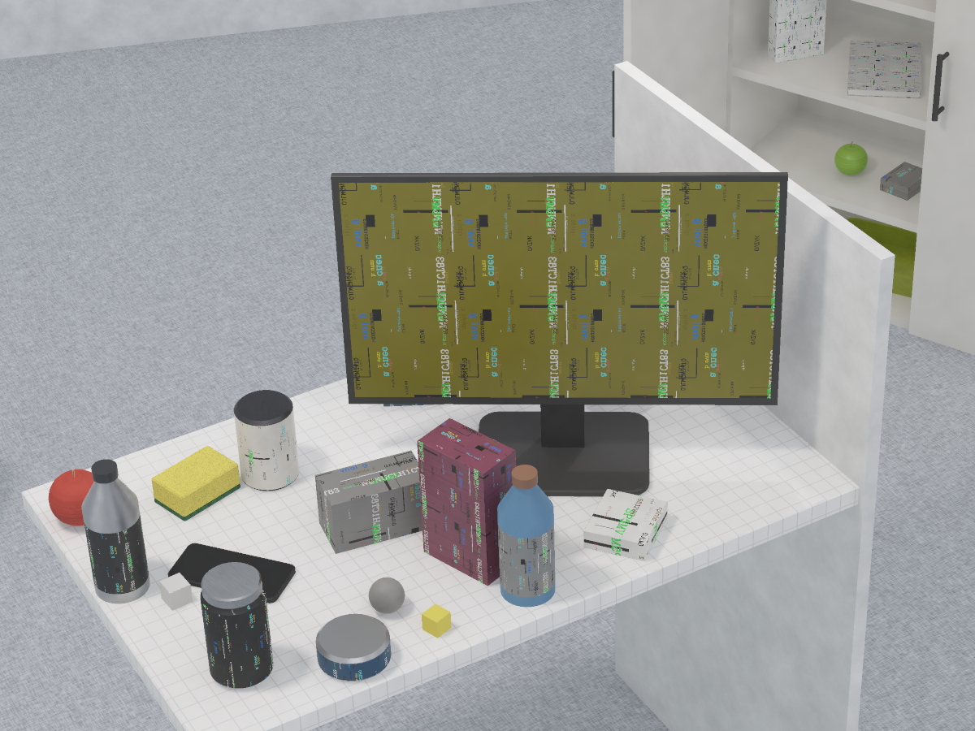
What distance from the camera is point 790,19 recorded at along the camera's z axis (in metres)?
4.497

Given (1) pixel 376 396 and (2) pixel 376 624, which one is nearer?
(2) pixel 376 624

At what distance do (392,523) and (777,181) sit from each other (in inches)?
24.52

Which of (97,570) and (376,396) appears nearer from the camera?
(97,570)

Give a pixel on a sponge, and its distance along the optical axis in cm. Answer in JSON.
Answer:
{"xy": [196, 482], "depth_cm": 298.6}

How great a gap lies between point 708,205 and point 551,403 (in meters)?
0.347

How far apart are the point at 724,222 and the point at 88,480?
84.0 cm

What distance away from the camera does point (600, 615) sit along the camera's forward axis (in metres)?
3.951

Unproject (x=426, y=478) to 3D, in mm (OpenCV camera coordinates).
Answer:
(-73, 134, 2847)

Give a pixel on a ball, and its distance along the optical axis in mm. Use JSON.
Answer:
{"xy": [386, 595], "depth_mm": 2803}

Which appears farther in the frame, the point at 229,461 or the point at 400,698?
the point at 400,698

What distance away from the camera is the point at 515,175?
2832 millimetres

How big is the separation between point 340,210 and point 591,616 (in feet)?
4.205

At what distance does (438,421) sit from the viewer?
123.68 inches

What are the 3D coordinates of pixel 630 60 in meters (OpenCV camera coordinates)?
(0.246, -0.524, 4.122)

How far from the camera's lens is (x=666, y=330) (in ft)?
9.668

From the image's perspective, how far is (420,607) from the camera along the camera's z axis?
2.837m

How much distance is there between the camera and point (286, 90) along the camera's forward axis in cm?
546.5

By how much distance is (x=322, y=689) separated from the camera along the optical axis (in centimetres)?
272.7
